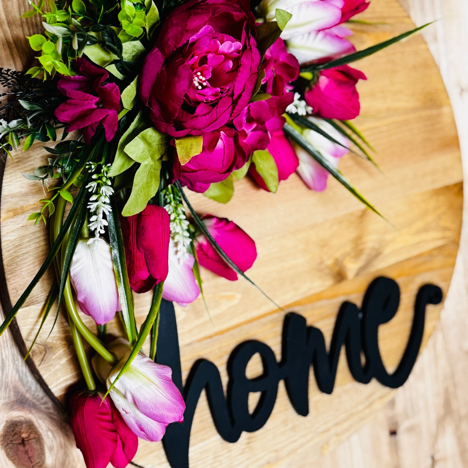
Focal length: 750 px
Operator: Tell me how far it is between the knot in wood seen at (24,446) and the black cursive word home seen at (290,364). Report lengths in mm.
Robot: ~214 mm
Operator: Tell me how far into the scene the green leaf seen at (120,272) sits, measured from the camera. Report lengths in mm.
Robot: ~485 mm
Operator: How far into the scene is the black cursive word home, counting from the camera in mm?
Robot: ~596 mm
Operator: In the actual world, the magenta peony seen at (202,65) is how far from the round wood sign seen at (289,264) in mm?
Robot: ~212 mm
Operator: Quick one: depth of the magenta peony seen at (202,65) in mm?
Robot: ~443 mm
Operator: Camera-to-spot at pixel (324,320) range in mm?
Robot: ~619 mm
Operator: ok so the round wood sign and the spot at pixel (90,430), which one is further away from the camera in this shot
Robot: the round wood sign
